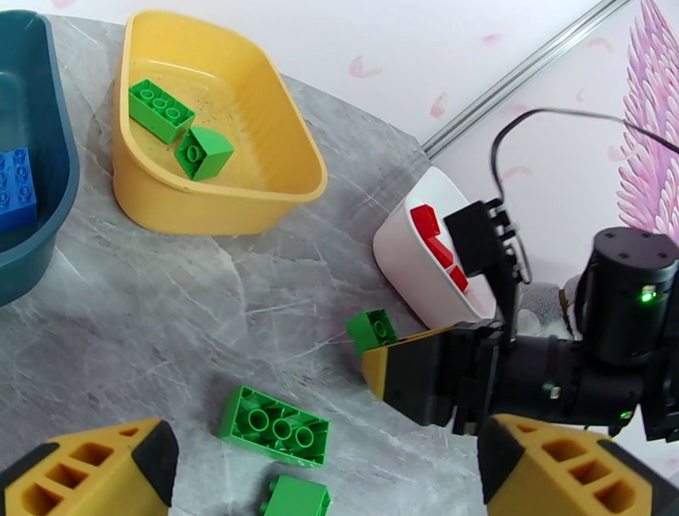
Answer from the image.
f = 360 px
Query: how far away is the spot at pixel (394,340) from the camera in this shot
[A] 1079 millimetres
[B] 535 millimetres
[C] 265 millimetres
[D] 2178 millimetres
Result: [C] 265 millimetres
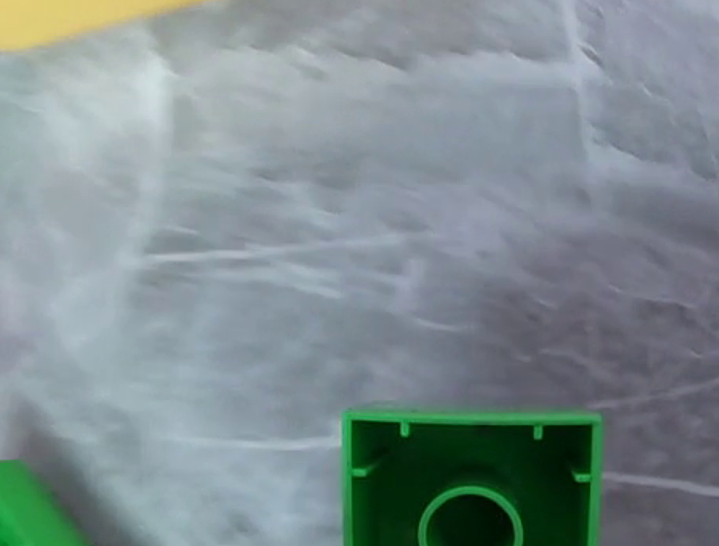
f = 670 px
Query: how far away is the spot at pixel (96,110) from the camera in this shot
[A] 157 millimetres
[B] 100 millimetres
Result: [A] 157 millimetres
